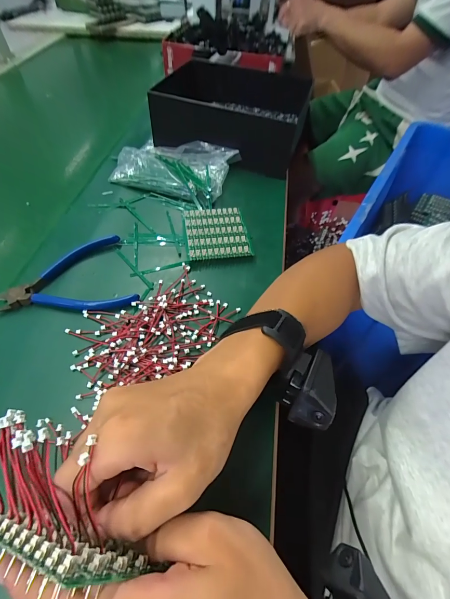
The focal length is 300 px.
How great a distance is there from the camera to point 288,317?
236mm

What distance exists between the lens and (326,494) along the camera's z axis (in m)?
0.423

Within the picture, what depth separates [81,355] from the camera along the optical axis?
0.942 feet

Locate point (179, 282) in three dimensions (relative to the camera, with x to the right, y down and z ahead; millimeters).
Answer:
(-53, -20, 347)

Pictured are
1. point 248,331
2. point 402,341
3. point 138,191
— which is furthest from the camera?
point 138,191

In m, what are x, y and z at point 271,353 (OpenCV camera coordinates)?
(0.033, 0.039, 0.212)

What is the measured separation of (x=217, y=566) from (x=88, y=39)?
4.862 feet

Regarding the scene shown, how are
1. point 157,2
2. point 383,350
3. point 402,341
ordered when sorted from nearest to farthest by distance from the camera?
point 402,341
point 383,350
point 157,2

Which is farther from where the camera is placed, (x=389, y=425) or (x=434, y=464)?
(x=389, y=425)

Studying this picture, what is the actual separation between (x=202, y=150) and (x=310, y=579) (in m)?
0.602

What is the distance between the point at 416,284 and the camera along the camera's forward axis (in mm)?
260

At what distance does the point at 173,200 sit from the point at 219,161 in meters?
0.103

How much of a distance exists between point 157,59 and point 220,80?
2.335 feet

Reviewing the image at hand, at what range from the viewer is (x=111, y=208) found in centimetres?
42.3

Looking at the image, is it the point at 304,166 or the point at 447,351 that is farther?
the point at 304,166

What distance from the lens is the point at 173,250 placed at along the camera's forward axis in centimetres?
37.9

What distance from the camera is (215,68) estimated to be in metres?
0.580

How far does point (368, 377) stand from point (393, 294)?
1.214ft

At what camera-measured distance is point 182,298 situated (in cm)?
33.2

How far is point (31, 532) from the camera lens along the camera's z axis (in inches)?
5.36

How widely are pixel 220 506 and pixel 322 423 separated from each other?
9.7cm

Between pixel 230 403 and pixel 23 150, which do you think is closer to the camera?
pixel 230 403

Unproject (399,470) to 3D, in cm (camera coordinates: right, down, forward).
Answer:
(17.0, 16.7, 29.1)
